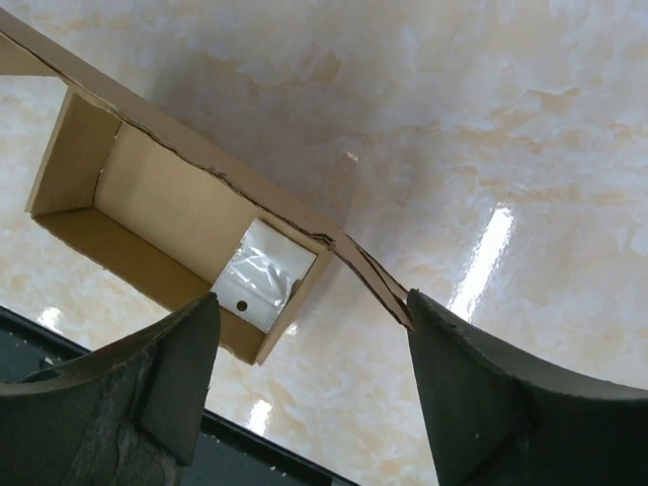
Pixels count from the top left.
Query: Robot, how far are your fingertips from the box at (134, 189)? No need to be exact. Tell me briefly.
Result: The distance from the fingertips to the box at (134, 189) is 22 cm.
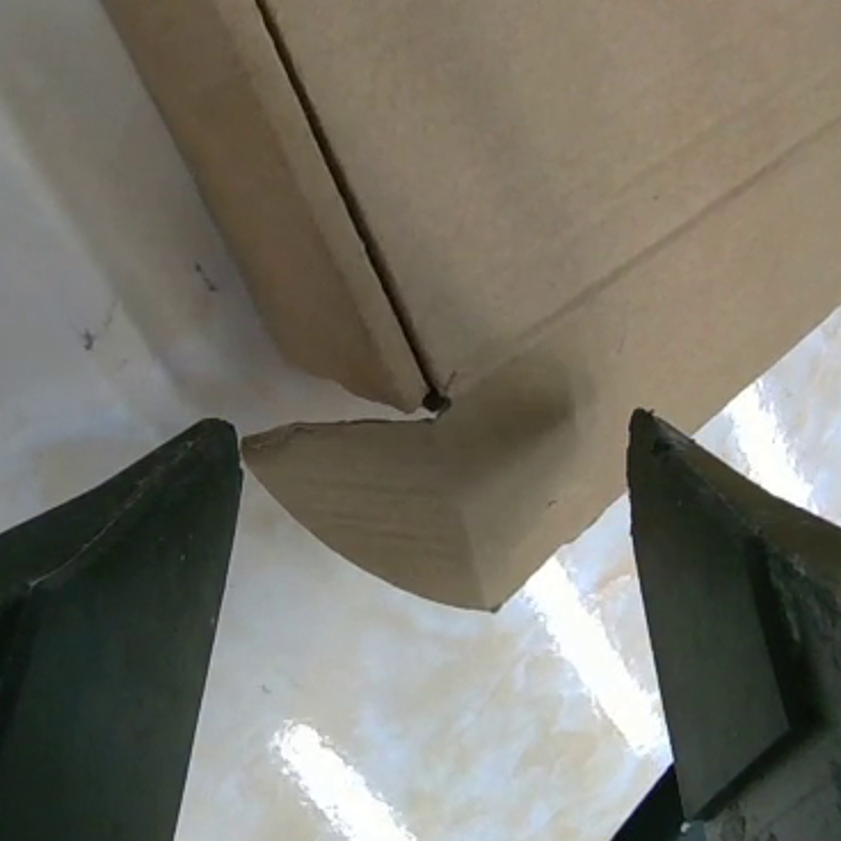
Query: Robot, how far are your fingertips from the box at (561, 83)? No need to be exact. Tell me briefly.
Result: The distance from the fingertips to the box at (561, 83) is 6 cm.
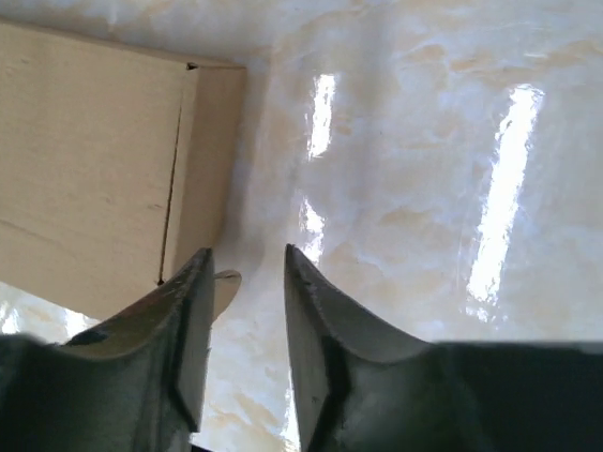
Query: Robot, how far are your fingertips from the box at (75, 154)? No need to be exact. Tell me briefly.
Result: The distance from the fingertips to the box at (75, 154) is 9 cm.
